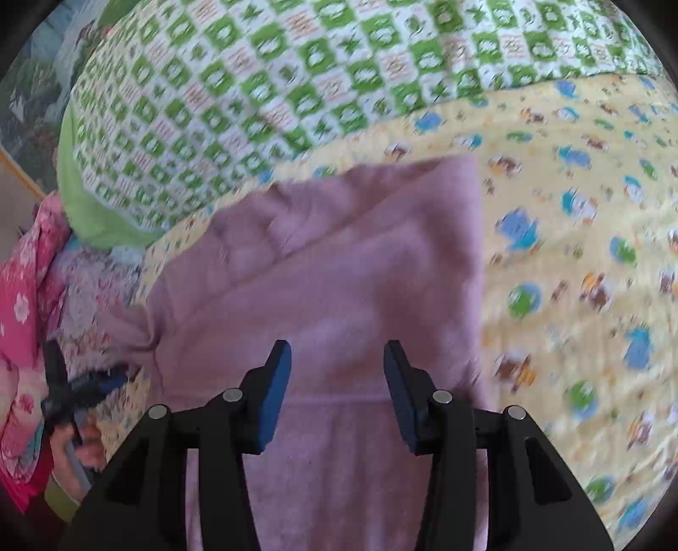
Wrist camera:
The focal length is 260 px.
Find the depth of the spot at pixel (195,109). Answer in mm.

261

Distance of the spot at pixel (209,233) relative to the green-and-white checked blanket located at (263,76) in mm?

237

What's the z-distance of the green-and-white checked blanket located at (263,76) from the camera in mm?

236

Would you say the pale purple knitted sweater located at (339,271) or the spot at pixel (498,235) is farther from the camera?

pale purple knitted sweater located at (339,271)

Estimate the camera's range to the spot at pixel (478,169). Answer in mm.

198

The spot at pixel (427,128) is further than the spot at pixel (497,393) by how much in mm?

105

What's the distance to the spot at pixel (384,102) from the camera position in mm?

266

